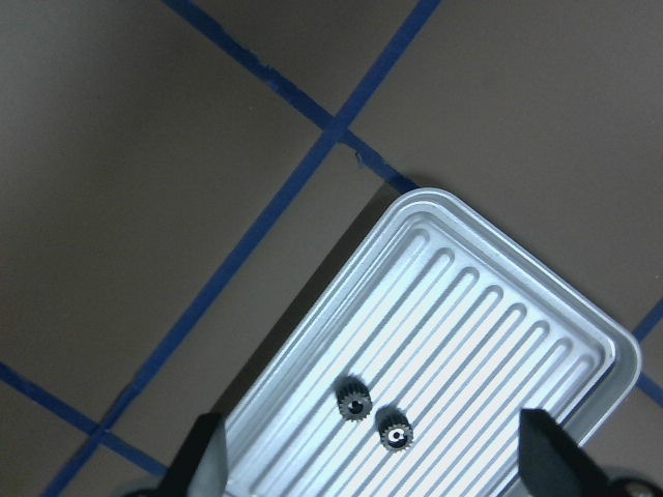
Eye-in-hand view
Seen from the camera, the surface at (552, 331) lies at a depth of 30.6 centimeters.
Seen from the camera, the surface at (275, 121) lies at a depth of 27.4 centimeters.
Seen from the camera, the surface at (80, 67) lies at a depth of 26.3 centimeters.
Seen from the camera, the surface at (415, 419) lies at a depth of 31.3 centimeters.
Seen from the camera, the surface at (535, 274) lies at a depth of 29.5 centimeters.
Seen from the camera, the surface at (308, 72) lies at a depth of 27.0 centimeters.
